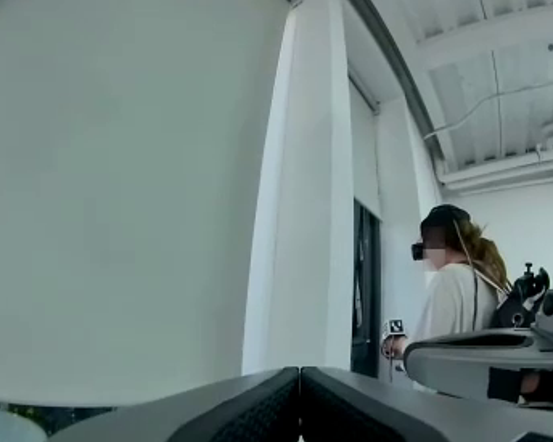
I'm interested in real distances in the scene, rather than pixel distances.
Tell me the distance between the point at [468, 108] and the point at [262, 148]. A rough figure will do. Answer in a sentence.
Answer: The straight-line distance between the point at [468, 108] and the point at [262, 148] is 200 cm.
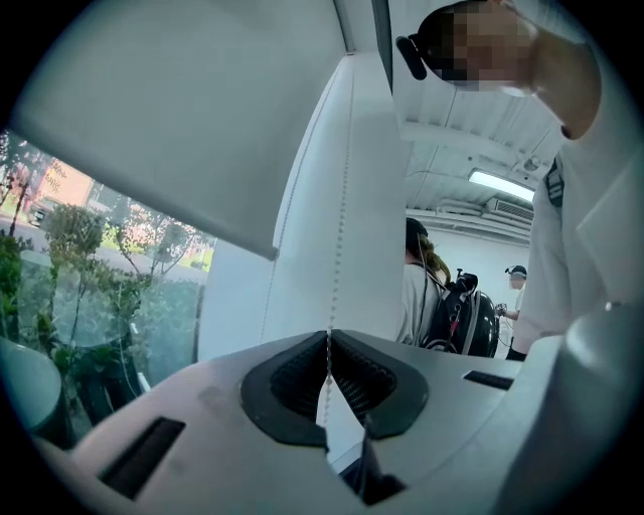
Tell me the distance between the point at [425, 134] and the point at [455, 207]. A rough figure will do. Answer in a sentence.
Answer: The straight-line distance between the point at [425, 134] and the point at [455, 207] is 147 cm.
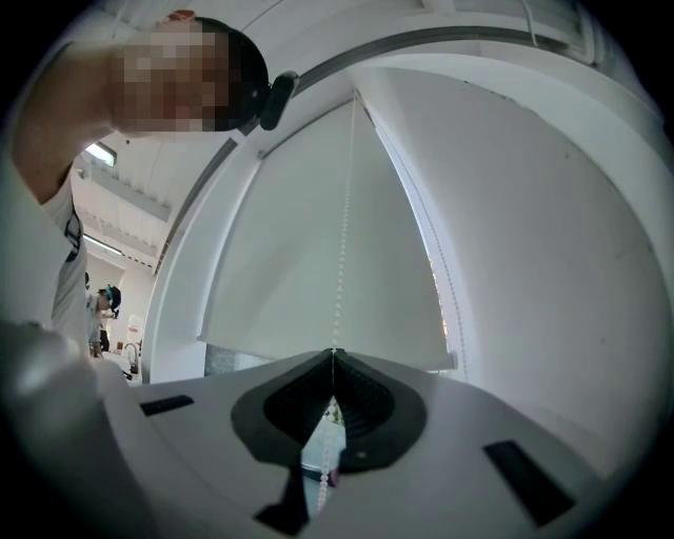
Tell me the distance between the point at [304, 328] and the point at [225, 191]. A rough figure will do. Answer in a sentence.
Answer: The straight-line distance between the point at [304, 328] and the point at [225, 191] is 83 cm.
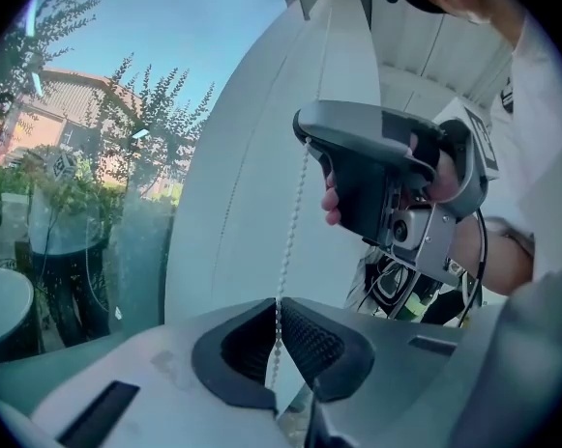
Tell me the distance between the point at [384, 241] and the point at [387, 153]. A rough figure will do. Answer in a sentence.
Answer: The straight-line distance between the point at [384, 241] and the point at [387, 153] is 8 cm.
